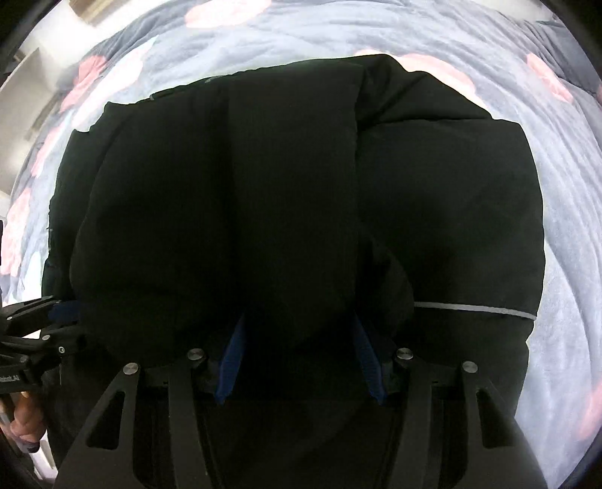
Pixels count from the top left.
Guess how far the spot at column 175, row 147 is from the lens. A rough figure will do.
0.11 m

How far away from the viewer does the spot at column 481, row 186 sit? A rough figure will do.
0.11 m

What's the distance to the spot at column 331, row 129 from the camera position? A rough figure will do.
0.11 m

the depth at the spot at column 127, row 194? A rough figure will do.
0.11 m

Checking: how far is the spot at column 403, row 287 from my camera right now? A rough figure will do.
0.10 m

